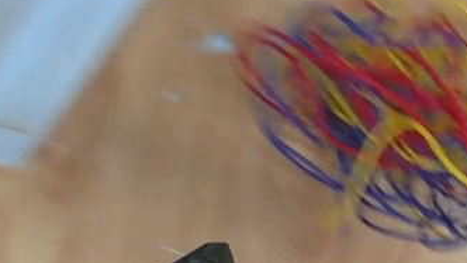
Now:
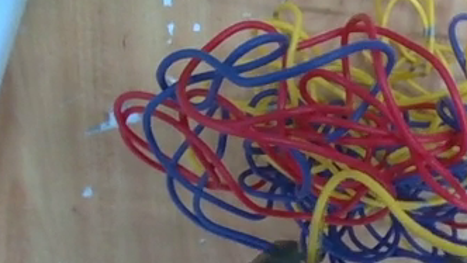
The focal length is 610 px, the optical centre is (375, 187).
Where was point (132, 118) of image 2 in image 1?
[226, 48]
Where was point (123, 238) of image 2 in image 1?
[187, 139]
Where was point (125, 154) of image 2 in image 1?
[212, 73]
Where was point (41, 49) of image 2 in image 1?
out of view
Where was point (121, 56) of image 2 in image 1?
out of view
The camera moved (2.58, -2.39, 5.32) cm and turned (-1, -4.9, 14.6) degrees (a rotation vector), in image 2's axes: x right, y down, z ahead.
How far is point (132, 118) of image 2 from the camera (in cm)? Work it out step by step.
In image 1: (226, 48)
Lens distortion: small
With the camera's turn undone = (226, 48) rotated by (1, 4.9, -14.6) degrees = (248, 75)
Parallax in x = 248 - 132 = 116 px
Pixels from centre = 248 - 375 = -127 px
Depth = (focal length * move right - pixels from centre * move ahead) / parallax = (610 * 2.58 - (-127) * 5.32) / 116 = (1573.8 - (-675.64)) / 116 = 2249.44 / 116 = 19.4 cm
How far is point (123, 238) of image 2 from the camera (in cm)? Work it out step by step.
In image 1: (187, 139)
Lens distortion: small
With the camera's turn undone = (187, 139) rotated by (1, 4.9, -14.6) degrees = (235, 171)
Parallax in x = 235 - 123 = 112 px
Pixels from centre = 235 - 375 = -140 px
Depth = (focal length * move right - pixels from centre * move ahead) / parallax = (610 * 2.58 - (-140) * 5.32) / 112 = (1573.8 - (-744.8)) / 112 = 2318.6 / 112 = 20.7 cm
